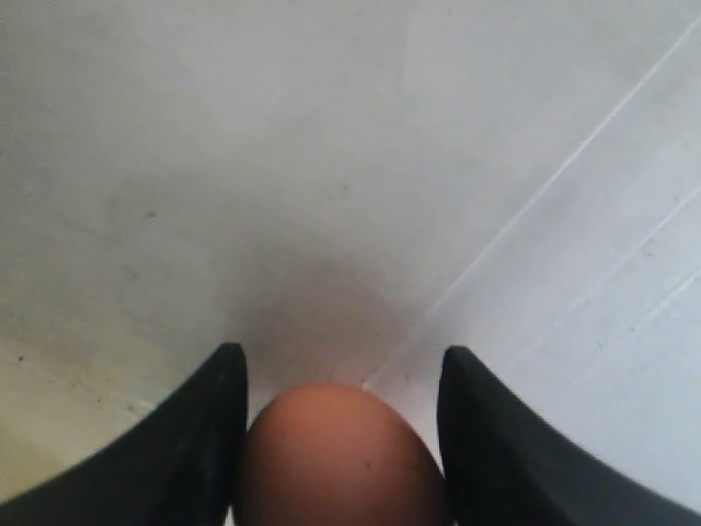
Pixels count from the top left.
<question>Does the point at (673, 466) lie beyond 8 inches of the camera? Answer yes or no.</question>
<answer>no</answer>
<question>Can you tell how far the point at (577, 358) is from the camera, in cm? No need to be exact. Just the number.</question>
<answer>12</answer>
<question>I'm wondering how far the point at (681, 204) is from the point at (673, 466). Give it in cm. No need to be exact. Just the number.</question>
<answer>7</answer>
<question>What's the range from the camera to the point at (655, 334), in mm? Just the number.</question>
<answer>121</answer>
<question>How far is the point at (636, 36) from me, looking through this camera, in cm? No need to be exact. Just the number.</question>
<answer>10</answer>
